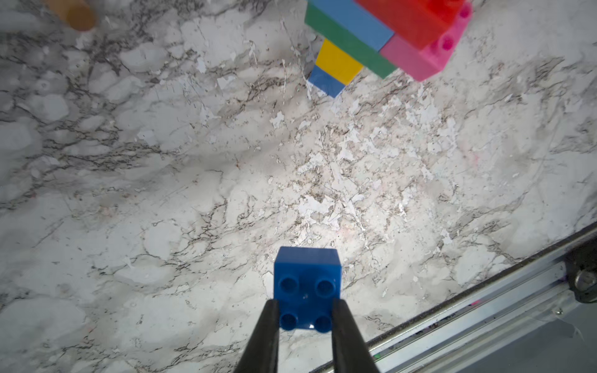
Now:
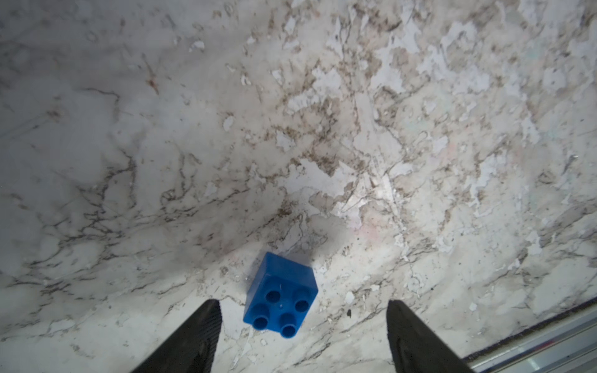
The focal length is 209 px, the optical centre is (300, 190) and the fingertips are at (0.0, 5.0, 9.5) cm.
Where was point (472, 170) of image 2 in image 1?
[398, 195]
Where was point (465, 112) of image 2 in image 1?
[388, 167]
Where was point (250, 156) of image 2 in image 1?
[280, 195]
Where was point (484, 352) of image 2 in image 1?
[430, 312]
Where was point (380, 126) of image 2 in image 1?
[344, 177]
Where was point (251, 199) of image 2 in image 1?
[281, 216]
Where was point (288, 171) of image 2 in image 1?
[299, 201]
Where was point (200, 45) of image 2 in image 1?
[258, 148]
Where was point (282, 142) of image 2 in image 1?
[296, 187]
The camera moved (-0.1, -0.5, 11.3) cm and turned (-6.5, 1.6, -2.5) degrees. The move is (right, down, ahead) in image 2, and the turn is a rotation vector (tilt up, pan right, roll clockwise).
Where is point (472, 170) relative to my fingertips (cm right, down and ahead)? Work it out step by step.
In image 1: (398, 195)
Lens distortion: small
With the camera's turn undone = (398, 195) rotated by (6.5, -1.6, 2.5) degrees = (391, 175)
Shift in x = 391 − 472 = -81 px
Pixels from centre = 391 − 300 = 91 px
Depth = (focal length × move right − pixels from centre × move ahead) / shift = (209 × (-0.1) − 91 × 11.3) / (-81) = (-20.9 − 1028.3) / (-81) = -1049.2 / (-81) = 13.0 cm
Right of the camera = (x − centre x) × depth / focal length = (472 − 300) × 13.0 / 209 = 10.7 cm
Down from the camera = (y − centre y) × depth / focal length = (170 − 190) × 13.0 / 209 = -1.2 cm
From the fingertips = (right, down, depth) − fingertips = (10.7, -1.2, 13.0) − (0.0, 5.0, 9.5) = (10.7, -6.2, 3.5) cm
Is that point where the fingertips would close? no
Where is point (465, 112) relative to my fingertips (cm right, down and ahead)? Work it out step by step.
In image 1: (388, 167)
Lens distortion: small
With the camera's turn undone = (388, 167) rotated by (6.5, -1.6, 2.5) degrees = (384, 147)
Shift in x = 384 − 465 = -81 px
Pixels from centre = 384 − 300 = 84 px
Depth = (focal length × move right − pixels from centre × move ahead) / shift = (209 × (-0.1) − 84 × 11.3) / (-81) = (-20.9 − 949.2) / (-81) = -970.1 / (-81) = 12.0 cm
Right of the camera ≈ 9.4 cm
Down from the camera ≈ -4.2 cm
From the fingertips = (right, down, depth) − fingertips = (9.4, -4.2, 12.0) − (0.0, 5.0, 9.5) = (9.4, -9.2, 2.5) cm
Is that point where the fingertips would close? no
